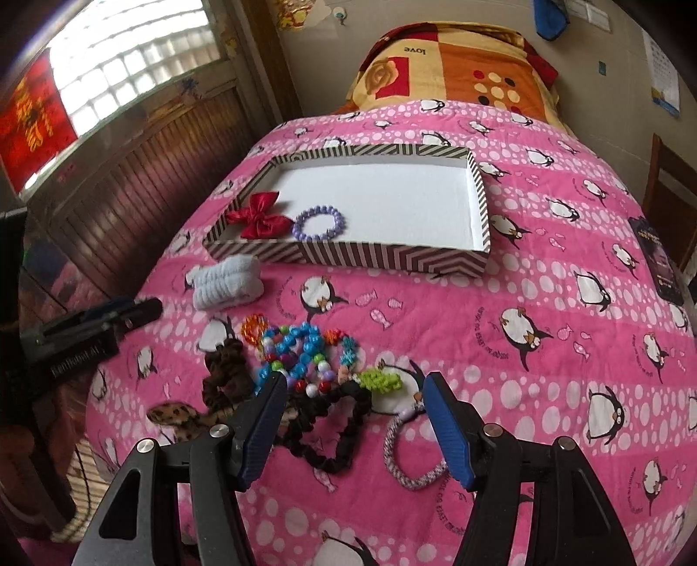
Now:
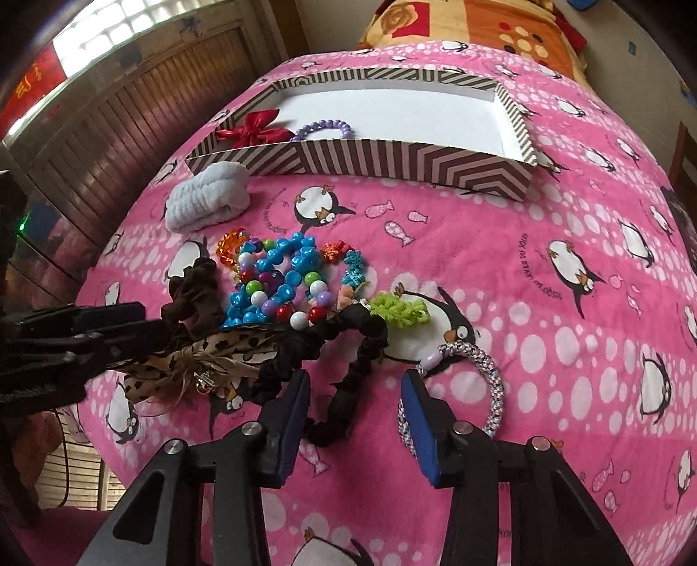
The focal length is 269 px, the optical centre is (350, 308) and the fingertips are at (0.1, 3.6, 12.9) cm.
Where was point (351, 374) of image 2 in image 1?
[349, 425]
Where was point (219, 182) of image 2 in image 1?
[238, 275]
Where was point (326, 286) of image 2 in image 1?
[329, 365]
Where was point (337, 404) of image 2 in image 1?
[341, 445]
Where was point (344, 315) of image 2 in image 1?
[343, 388]
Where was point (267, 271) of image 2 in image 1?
[285, 352]
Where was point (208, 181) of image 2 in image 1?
[228, 272]
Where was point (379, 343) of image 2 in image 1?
[366, 406]
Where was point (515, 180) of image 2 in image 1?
[473, 264]
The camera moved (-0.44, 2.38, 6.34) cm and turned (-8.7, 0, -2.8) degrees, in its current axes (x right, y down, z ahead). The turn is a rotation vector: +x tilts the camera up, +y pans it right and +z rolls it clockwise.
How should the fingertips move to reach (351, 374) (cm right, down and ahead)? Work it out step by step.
In image 1: (349, 425)
Lens distortion: small
Corrected for the turn = (349, 425) rotated by (8.7, 0, 2.8) degrees = (345, 379)
Parallax in x = 345 - 351 = -6 px, too small to triangulate
Estimated depth ≈ 12.7 cm
Right of the camera = (x - centre x) * depth / focal length = (351 - 350) * 12.7 / 269 = 0.0 cm
Down from the camera = (y - centre y) * depth / focal length = (374 - 308) * 12.7 / 269 = 3.1 cm
Offset = (right, down, depth) - fingertips = (0.0, 3.1, 12.7) - (0.1, 3.6, 12.9) = (-0.1, -0.5, -0.2) cm
Would closing now pinch that exact spot? yes
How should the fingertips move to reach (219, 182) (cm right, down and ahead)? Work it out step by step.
In image 1: (238, 275)
Lens distortion: too large to triangulate
Estimated depth ≈ 17.7 cm
Right of the camera ≈ -10.4 cm
Down from the camera ≈ -10.0 cm
Offset = (right, down, depth) - fingertips = (-10.4, -10.0, 17.7) - (0.1, 3.6, 12.9) = (-10.5, -13.6, 4.8) cm
Would closing now pinch that exact spot? no
